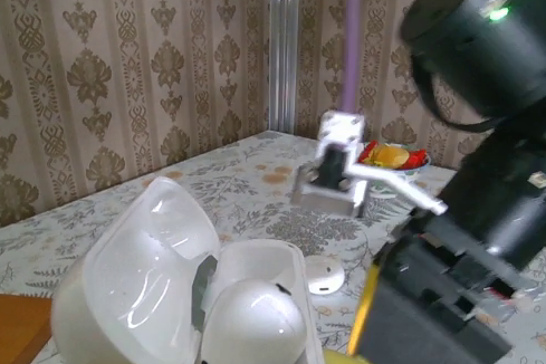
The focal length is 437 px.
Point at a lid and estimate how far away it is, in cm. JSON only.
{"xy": [131, 281], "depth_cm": 6.3}
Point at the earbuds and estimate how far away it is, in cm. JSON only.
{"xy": [261, 325], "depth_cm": 5.9}
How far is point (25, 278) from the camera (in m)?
0.44
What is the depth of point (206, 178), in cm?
68.6
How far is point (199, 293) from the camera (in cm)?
7.6
